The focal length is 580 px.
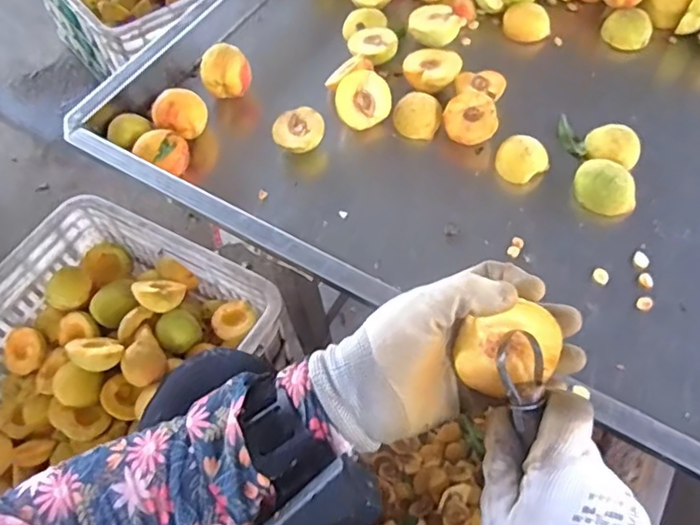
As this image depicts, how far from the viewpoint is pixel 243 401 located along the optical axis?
1.088 feet

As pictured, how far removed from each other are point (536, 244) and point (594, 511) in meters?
0.339

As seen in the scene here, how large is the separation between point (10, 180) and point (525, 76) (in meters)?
0.974

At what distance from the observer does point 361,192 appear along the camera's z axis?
2.099ft

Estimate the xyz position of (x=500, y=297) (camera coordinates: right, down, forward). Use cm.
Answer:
(8.2, 1.9, 31.2)

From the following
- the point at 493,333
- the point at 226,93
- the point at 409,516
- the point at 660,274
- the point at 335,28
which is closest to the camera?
the point at 493,333

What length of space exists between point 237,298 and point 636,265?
1.603ft

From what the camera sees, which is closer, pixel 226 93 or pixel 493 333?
pixel 493 333

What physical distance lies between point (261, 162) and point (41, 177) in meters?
0.698

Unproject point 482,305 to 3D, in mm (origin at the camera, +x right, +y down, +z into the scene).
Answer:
(72, 24, 311)

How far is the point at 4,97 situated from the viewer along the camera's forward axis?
130.3 cm

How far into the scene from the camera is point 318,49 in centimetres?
75.7

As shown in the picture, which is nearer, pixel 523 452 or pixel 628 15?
pixel 523 452

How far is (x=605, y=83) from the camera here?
70.6 cm

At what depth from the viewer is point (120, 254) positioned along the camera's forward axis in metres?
0.886

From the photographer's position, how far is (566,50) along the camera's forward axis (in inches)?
29.51

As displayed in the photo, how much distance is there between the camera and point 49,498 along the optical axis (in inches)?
12.76

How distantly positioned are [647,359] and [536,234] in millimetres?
159

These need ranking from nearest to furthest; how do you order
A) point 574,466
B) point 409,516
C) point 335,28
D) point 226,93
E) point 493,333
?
point 574,466 < point 493,333 < point 409,516 < point 226,93 < point 335,28

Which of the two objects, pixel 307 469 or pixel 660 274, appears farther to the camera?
pixel 660 274

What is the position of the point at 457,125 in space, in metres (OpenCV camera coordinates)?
(0.121, -0.154, 0.649)

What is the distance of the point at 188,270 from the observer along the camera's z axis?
2.629ft

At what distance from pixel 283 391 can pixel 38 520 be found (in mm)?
150
